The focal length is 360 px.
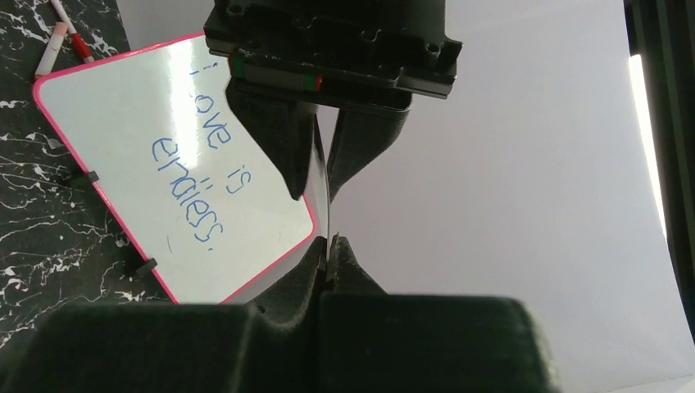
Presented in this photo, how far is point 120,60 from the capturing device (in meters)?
0.456

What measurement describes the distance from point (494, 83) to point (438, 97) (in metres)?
0.659

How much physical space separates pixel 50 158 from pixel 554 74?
836 mm

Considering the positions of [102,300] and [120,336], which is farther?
[102,300]

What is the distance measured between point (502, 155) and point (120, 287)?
703 mm

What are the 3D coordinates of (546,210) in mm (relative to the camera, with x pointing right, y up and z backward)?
(409, -22, -730)

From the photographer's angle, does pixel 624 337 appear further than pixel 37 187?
Yes

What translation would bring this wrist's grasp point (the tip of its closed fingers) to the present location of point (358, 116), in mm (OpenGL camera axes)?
(12, 48, 22)

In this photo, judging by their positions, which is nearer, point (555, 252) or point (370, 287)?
point (370, 287)

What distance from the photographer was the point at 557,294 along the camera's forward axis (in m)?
0.752

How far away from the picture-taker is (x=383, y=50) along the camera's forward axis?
11.3 cm

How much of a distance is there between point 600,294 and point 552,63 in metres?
0.494

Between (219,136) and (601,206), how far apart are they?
76.0 centimetres

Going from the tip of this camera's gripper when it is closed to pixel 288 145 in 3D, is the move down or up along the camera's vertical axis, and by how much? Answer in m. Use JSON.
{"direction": "up", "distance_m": 0.040}

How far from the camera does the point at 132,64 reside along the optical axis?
46.6cm

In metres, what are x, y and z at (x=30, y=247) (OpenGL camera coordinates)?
(-0.344, -0.052, -0.381)

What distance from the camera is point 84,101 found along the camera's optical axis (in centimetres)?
43.8

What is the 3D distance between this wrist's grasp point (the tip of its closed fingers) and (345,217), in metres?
0.586

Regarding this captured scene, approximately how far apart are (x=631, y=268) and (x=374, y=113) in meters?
0.880

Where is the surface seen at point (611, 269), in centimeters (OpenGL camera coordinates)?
(56.1, -14.8, -74.8)

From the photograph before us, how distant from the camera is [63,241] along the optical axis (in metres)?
0.423

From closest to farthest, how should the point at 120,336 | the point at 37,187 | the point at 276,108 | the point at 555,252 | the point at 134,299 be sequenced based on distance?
the point at 120,336
the point at 276,108
the point at 37,187
the point at 134,299
the point at 555,252

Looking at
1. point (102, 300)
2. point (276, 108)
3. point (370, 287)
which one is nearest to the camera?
point (370, 287)

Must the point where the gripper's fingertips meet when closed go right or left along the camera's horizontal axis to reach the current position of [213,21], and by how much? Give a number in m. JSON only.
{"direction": "left", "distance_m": 0.035}

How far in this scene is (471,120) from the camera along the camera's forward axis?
0.705 m

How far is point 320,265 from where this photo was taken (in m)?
0.104

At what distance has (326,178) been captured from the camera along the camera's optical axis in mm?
164
